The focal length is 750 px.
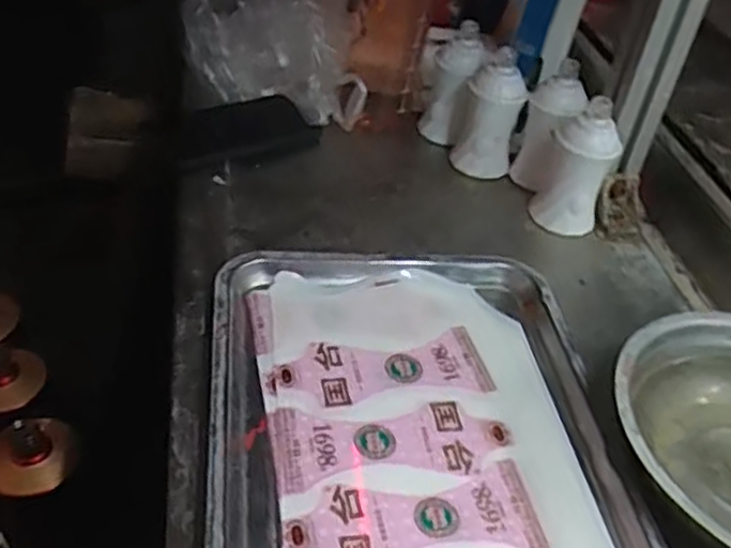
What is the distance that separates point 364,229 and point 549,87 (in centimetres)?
22.8

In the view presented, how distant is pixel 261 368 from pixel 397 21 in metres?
0.397

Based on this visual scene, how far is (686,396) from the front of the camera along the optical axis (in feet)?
1.707

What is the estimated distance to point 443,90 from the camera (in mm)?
755

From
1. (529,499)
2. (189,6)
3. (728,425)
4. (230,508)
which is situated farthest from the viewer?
(189,6)

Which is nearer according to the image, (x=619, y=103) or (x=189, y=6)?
(x=619, y=103)

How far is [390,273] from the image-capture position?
589 millimetres

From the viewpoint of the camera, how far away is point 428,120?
786 mm

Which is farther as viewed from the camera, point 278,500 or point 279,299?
point 279,299

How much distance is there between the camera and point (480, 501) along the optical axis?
1.482ft

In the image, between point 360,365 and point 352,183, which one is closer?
point 360,365

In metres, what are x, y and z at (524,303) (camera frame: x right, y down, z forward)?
(0.124, 0.023, 0.585)

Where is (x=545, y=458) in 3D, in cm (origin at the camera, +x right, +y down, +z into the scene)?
(11.5, 11.8, 48.1)

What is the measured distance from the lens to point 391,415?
494 mm

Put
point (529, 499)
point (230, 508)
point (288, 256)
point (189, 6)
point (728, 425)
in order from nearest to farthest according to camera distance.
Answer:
point (230, 508) → point (529, 499) → point (728, 425) → point (288, 256) → point (189, 6)

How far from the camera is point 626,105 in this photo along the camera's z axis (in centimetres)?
65.5

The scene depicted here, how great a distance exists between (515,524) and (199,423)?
19.9cm

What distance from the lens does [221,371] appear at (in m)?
0.483

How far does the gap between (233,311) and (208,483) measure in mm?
146

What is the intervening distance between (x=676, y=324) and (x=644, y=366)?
0.038 metres

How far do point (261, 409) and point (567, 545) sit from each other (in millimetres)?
203

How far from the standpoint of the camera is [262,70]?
0.751m

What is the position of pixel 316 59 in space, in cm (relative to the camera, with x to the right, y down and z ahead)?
(-4.7, -20.6, 72.0)
